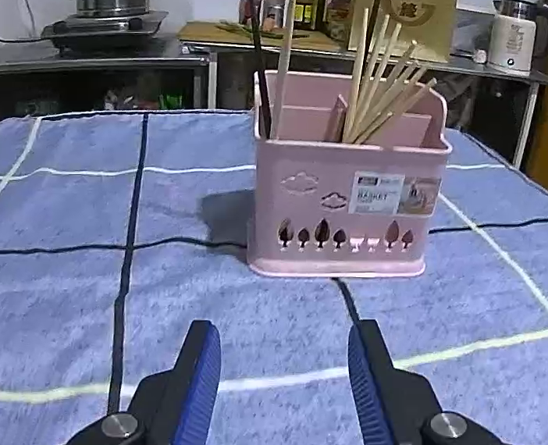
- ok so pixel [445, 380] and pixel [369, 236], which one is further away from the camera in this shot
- Pixel [369, 236].
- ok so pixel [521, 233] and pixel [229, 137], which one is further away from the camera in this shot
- Pixel [229, 137].
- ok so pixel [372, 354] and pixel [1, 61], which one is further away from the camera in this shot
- Pixel [1, 61].
